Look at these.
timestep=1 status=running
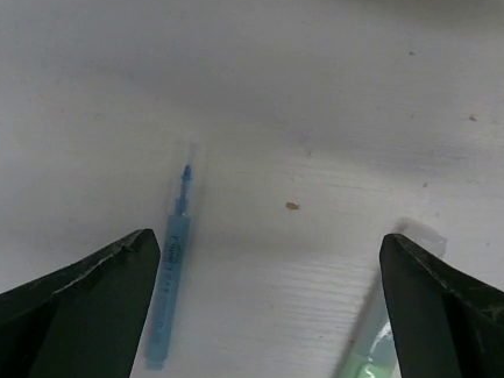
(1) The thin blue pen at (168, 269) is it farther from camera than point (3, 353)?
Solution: yes
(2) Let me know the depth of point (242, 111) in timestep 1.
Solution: about 9.4 inches
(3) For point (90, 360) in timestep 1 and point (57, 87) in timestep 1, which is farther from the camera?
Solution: point (57, 87) in timestep 1
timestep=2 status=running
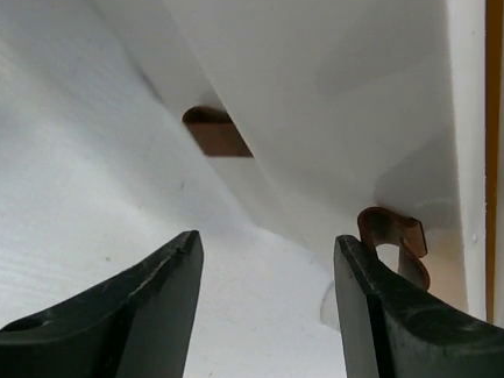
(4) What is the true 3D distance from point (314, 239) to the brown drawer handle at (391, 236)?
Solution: about 2.4 inches
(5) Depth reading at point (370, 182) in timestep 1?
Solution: about 9.4 inches
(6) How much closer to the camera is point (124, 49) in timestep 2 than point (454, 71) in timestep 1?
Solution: 1.4 inches
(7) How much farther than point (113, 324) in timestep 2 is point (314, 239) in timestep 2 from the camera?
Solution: about 4.5 inches
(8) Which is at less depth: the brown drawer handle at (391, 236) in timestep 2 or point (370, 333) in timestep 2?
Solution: point (370, 333) in timestep 2
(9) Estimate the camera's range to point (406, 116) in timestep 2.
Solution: about 3.9 inches
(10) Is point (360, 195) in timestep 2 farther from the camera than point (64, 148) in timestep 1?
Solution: no
